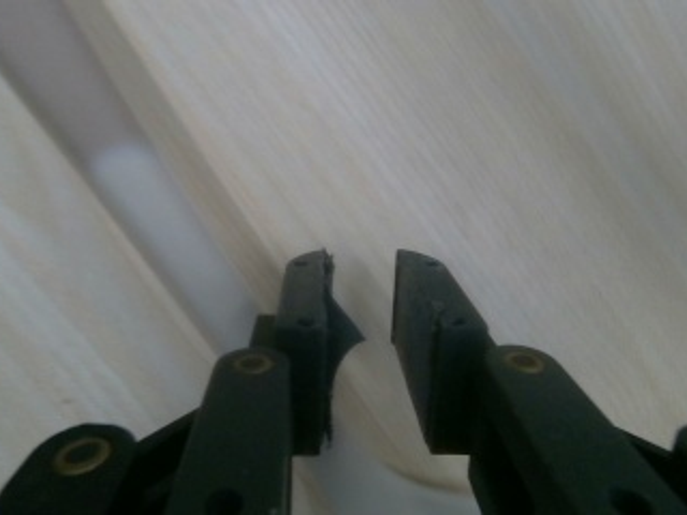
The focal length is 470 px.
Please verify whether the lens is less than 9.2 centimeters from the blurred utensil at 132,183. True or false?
false
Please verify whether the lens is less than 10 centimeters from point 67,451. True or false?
true
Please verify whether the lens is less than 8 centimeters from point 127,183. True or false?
false
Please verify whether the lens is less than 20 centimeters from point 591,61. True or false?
true
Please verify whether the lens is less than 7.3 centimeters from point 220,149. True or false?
false
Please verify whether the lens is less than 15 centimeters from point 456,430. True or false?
true
